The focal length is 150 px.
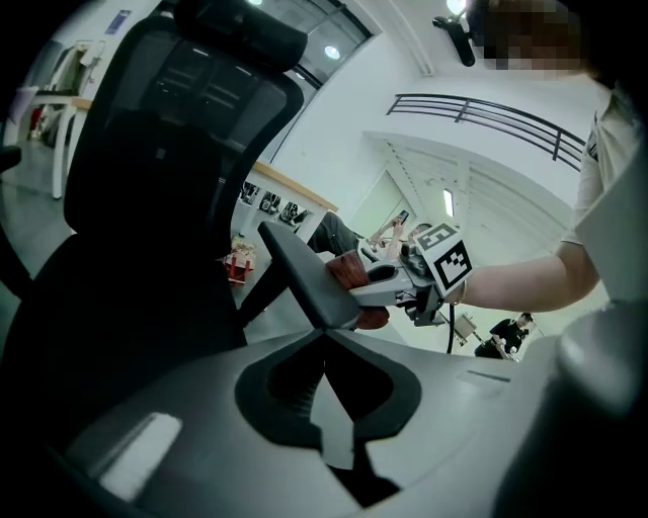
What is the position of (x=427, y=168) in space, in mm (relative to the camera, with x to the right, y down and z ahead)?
(2176, -1882, 2604)

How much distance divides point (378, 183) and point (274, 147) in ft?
8.223

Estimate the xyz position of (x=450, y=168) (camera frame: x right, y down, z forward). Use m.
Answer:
(2.248, -1.600, 2.057)

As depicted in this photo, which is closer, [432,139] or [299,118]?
[432,139]

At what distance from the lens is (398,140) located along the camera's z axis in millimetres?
2187

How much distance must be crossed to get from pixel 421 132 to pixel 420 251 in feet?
9.218

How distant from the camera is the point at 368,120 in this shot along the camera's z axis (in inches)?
92.99

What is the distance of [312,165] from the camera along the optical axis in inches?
101.03

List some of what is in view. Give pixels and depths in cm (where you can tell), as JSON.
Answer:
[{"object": "black mesh-backed office chair", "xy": [167, 133]}, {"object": "black padded armrest", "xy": [301, 276], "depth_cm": 17.8}]

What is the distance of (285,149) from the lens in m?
2.215

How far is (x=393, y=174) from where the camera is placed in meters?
3.488

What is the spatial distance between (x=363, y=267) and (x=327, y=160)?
9.904 ft

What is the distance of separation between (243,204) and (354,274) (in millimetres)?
2388

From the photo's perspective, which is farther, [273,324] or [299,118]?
[299,118]

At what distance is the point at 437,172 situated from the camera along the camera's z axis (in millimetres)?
2444

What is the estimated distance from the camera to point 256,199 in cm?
129.9

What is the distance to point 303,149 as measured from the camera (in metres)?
2.325

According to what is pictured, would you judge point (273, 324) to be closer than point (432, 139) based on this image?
Yes
